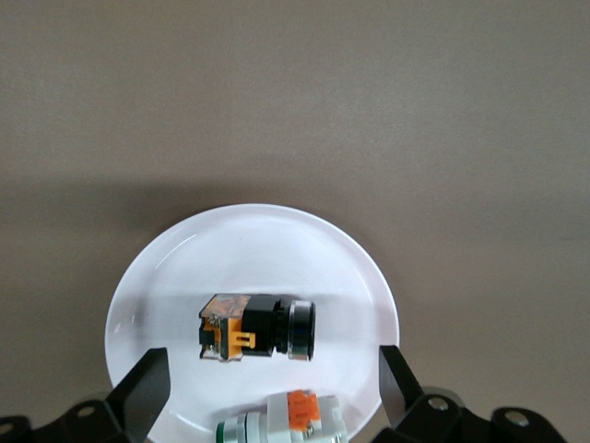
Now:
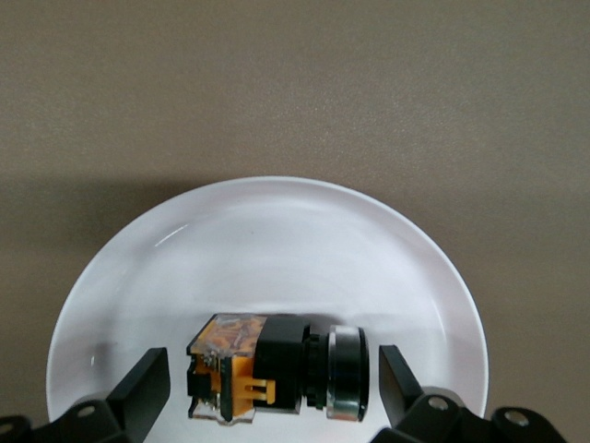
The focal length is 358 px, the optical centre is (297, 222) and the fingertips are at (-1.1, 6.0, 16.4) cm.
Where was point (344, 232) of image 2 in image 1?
[304, 238]
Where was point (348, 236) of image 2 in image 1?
[307, 241]
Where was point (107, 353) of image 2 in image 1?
[143, 320]
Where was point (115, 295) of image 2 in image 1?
[149, 281]
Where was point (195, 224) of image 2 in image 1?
[202, 234]
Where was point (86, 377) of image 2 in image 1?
[129, 336]
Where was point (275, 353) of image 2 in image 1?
[255, 316]
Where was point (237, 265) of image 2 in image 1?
[231, 260]
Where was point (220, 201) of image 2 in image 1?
[219, 218]
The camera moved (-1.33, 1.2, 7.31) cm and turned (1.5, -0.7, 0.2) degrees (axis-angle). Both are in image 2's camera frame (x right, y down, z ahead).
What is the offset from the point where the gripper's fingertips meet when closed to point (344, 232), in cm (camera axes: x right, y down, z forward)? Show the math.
Same point in image 1: (304, 238)
Lens distortion: small
Corrected for the turn = (304, 238) rotated by (-1.5, 0.7, -0.2) degrees = (308, 247)
Parallax in x = 308 - 344 = -36 px
Pixels from centre = 308 - 297 = 11 px
Depth = (focal length * move right - pixels from centre * move ahead) / parallax = (358 * (-1.33) - 11 * 7.31) / (-36) = (-476.14 - 80.41) / (-36) = -556.55 / (-36) = 15.5 cm
Right of the camera = (x - centre x) * depth / focal length = (344 - 297) * 15.5 / 358 = 2.0 cm
Down from the camera = (y - centre y) * depth / focal length = (232 - 222) * 15.5 / 358 = 0.4 cm
From the fingertips = (right, down, depth) - fingertips = (2.0, 0.4, 15.5) - (-1.1, 6.0, 16.4) = (3.1, -5.6, -0.9) cm
Between the fingers? no
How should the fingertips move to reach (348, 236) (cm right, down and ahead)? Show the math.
Same point in image 1: (307, 241)
Lens distortion: small
Corrected for the turn = (307, 241) rotated by (-1.5, 0.7, -0.2) degrees = (311, 250)
Parallax in x = 311 - 348 = -37 px
Pixels from centre = 311 - 297 = 14 px
Depth = (focal length * move right - pixels from centre * move ahead) / parallax = (358 * (-1.33) - 14 * 7.31) / (-37) = (-476.14 - 102.34) / (-37) = -578.48 / (-37) = 15.6 cm
Right of the camera = (x - centre x) * depth / focal length = (348 - 297) * 15.6 / 358 = 2.2 cm
Down from the camera = (y - centre y) * depth / focal length = (236 - 222) * 15.6 / 358 = 0.6 cm
From the fingertips = (right, down, depth) - fingertips = (2.2, 0.6, 15.6) - (-1.1, 6.0, 16.4) = (3.3, -5.4, -0.8) cm
Between the fingers? no
